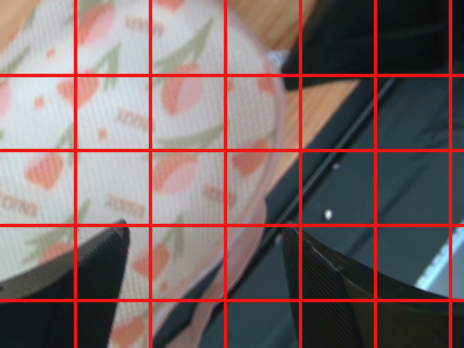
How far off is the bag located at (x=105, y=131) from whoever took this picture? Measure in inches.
About 7.3 in
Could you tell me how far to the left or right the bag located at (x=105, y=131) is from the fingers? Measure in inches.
Left: 2.2 in
